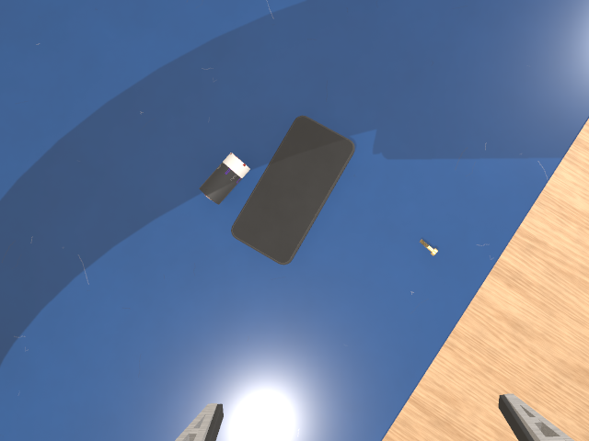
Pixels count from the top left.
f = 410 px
<question>Which way, and how far, should the hand shift sideways to be centered on the phone?</question>
<answer>left: 4.4cm</answer>
<question>Quick check: fingertips to the battery, along the approach axis, how far?</question>
<answer>~28.3cm</answer>
<question>Determine if the end effector, advanced 10cm along its pointing direction, would still be short of the bolt. (Y/N)</question>
<answer>Y</answer>
<question>The gripper must shift which way to line up with pixel x=207, y=94, left or right?</question>
<answer>left</answer>
<question>What translation of the gripper, in its own frame, lands the fingertips on pixel x=331, y=96?</question>
<answer>left: 0.3cm, up: 12.6cm and forward: 33.2cm</answer>
<question>how far do I still have to push forward to be even with the phone</question>
<answer>~29.2cm</answer>
<question>In tool terms, how much left/right and up/down until the tool tip points at the battery?</question>
<answer>left: 11.1cm and up: 4.4cm</answer>
